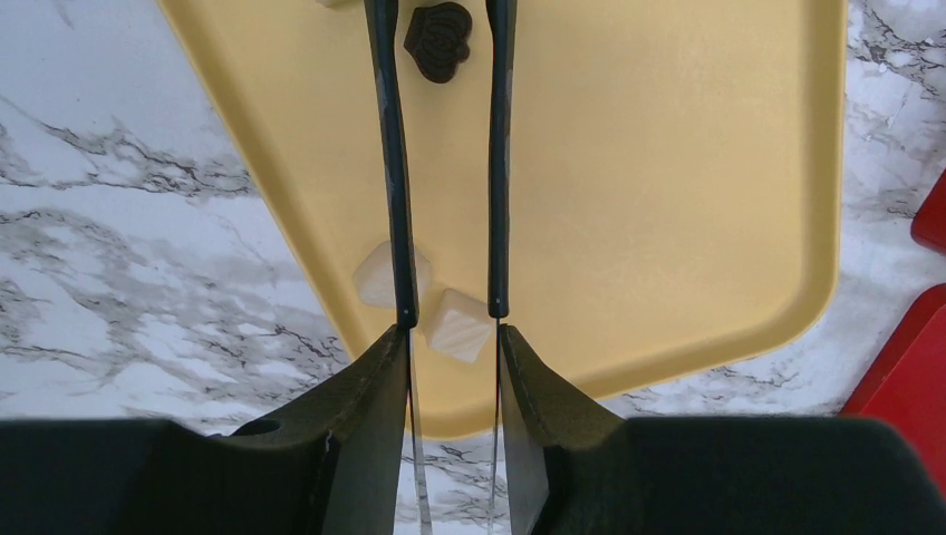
Estimate the camera's range to the cream cube at [457, 331]. [centimetres] Tell me briefly. Maybe 21.3 cm.
Sideways distance, fingertips to the yellow tray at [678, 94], in centimetres? Tell me briefly. Estimate: 8.7 cm to the right.
Estimate the distance between the camera and the yellow tray. [centimetres] Tell me briefly. 18.8 cm from the camera.
